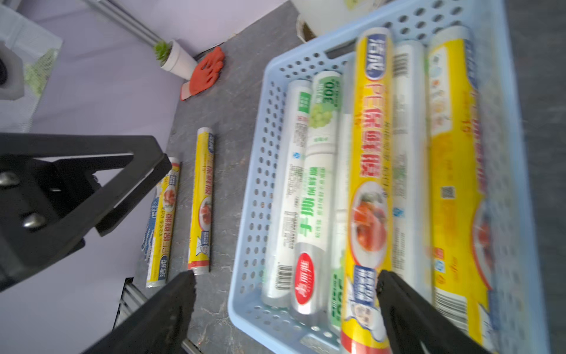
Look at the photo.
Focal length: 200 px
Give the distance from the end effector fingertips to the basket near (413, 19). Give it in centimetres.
27.0 centimeters away.

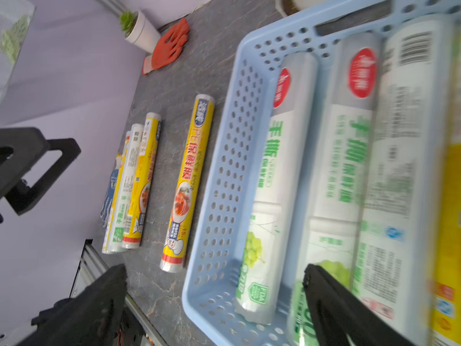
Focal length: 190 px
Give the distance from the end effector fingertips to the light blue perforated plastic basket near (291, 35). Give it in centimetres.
26.6 centimeters away.

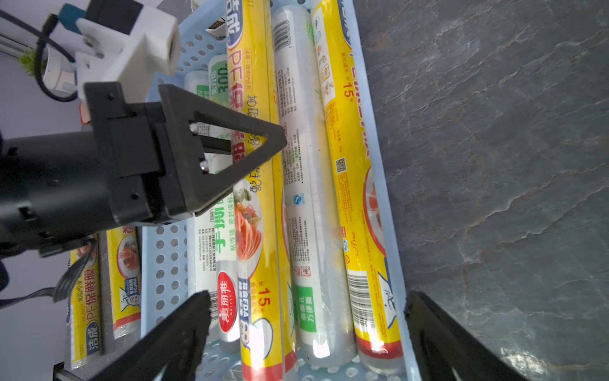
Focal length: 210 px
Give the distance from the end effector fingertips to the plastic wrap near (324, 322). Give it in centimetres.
8.2 centimeters away.

